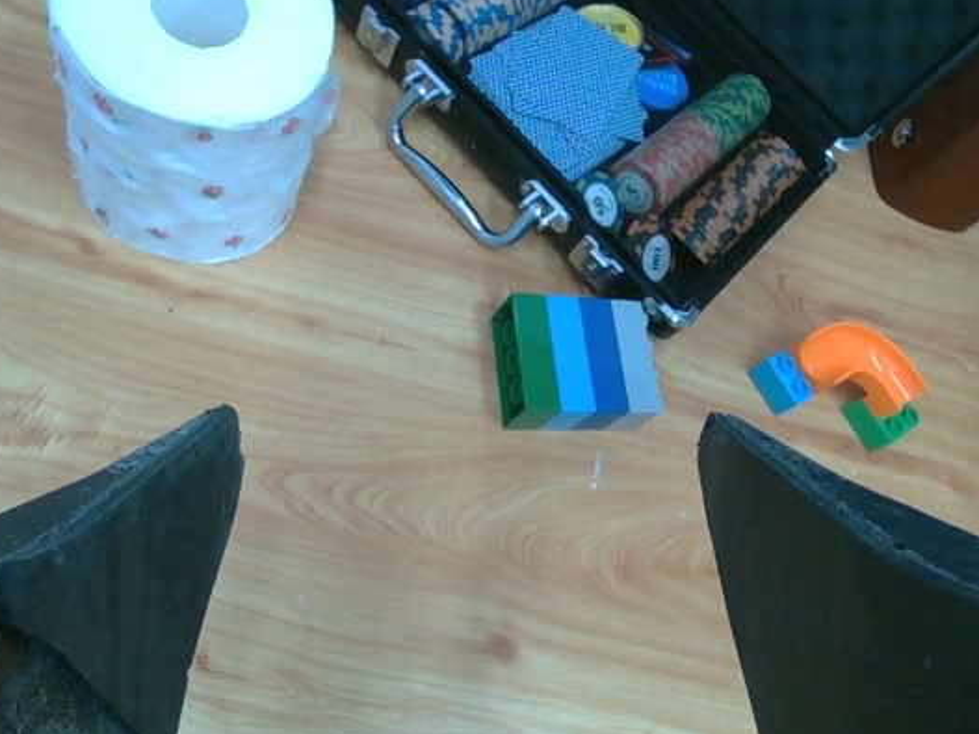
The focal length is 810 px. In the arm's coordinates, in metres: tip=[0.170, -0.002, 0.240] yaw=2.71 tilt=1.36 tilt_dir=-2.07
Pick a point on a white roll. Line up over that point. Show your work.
White roll: pixel (192, 15)
Spot straight below the gripper: (304, 602)
Offset right in the image ≈ -0.081 m
Offset up in the image ≈ 0.212 m
Image right, in the arm's axes = (cos(yaw), sin(yaw)) = (cos(2.71), sin(2.71)) = (-0.908, 0.418)
Image up, in the arm's axes = (-sin(yaw), cos(yaw)) = (-0.418, -0.908)
Move = offset right × image right + offset up × image up = -0.081 × (-0.908, 0.418) + 0.212 × (-0.418, -0.908) = (-0.015, -0.226) m
Target = tip + move = (0.170, -0.002) + (-0.015, -0.226) = (0.155, -0.228) m
Length of the move = √((-0.015)² + (-0.226)²) = 0.226 m
Lined up before moving (within 0.02 m)? 0.226 ≥ 0.02, so no
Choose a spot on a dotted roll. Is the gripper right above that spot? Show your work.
Dotted roll: pixel (744, 188)
Spot straight below the gripper: (304, 602)
Offset right in the image ≈ 0.236 m
Offset up in the image ≈ 0.247 m
Image right, in the arm's axes = (cos(yaw), sin(yaw)) = (cos(2.71), sin(2.71)) = (-0.908, 0.418)
Image up, in the arm's axes = (-sin(yaw), cos(yaw)) = (-0.418, -0.908)
Move = offset right × image right + offset up × image up = 0.236 × (-0.908, 0.418) + 0.247 × (-0.418, -0.908) = (-0.318, -0.126) m
Target = tip + move = (0.170, -0.002) + (-0.318, -0.126) = (-0.148, -0.128) m
Length of the move = √((-0.318)² + (-0.126)²) = 0.342 m
Lined up (within 0.02 m)? 0.342 ≥ 0.02, so no
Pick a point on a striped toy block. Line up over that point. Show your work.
Striped toy block: pixel (574, 346)
Spot straight below the gripper: (304, 602)
Offset right in the image ≈ 0.121 m
Offset up in the image ≈ 0.127 m
Image right, in the arm's axes = (cos(yaw), sin(yaw)) = (cos(2.71), sin(2.71)) = (-0.908, 0.418)
Image up, in the arm's axes = (-sin(yaw), cos(yaw)) = (-0.418, -0.908)
Move = offset right × image right + offset up × image up = 0.121 × (-0.908, 0.418) + 0.127 × (-0.418, -0.908) = (-0.163, -0.065) m
Target = tip + move = (0.170, -0.002) + (-0.163, -0.065) = (0.007, -0.067) m
Length of the move = √((-0.163)² + (-0.065)²) = 0.175 m
Lined up before moving (within 0.02 m)? 0.175 ≥ 0.02, so no
